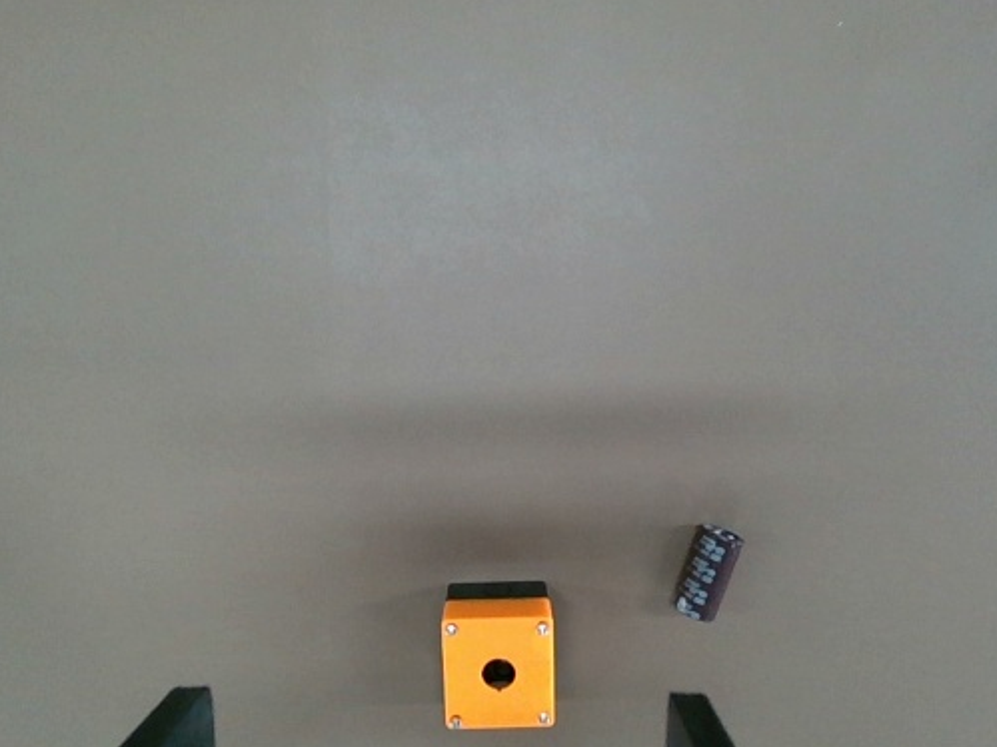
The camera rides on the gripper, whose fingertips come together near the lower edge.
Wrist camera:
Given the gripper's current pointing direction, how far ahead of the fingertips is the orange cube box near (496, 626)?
It's 32.2 cm.
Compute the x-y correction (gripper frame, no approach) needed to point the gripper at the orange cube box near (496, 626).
You'd move 1.3 cm right and 10.4 cm down.
